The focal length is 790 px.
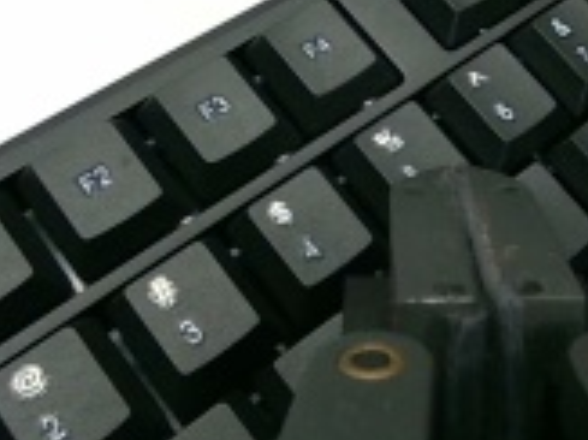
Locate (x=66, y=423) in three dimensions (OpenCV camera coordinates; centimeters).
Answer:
(-2.7, 2.4, 9.8)

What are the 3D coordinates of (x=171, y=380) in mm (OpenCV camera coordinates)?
(-15, 20, 101)

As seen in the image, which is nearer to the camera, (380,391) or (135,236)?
(380,391)

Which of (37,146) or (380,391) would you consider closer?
(380,391)

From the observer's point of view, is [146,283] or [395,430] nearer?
[395,430]

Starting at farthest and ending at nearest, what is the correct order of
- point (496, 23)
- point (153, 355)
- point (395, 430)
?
1. point (496, 23)
2. point (153, 355)
3. point (395, 430)

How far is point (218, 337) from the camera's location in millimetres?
103

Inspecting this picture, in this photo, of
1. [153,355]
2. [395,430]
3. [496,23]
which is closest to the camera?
[395,430]

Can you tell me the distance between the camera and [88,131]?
11.2 cm

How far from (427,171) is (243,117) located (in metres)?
0.028

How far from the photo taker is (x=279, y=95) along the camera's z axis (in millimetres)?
120

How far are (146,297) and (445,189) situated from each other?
0.134ft

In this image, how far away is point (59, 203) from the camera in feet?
0.353

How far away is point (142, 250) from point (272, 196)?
0.062 feet

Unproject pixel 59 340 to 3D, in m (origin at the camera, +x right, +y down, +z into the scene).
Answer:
(-0.028, 0.015, 0.102)

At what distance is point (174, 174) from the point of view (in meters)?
0.115

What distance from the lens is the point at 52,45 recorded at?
14.3 centimetres

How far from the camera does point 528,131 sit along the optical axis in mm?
117

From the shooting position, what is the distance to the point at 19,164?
0.364 feet

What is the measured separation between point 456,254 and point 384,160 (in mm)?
34

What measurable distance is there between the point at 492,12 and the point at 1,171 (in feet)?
0.260

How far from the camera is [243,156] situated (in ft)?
0.370

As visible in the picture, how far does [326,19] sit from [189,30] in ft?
0.114
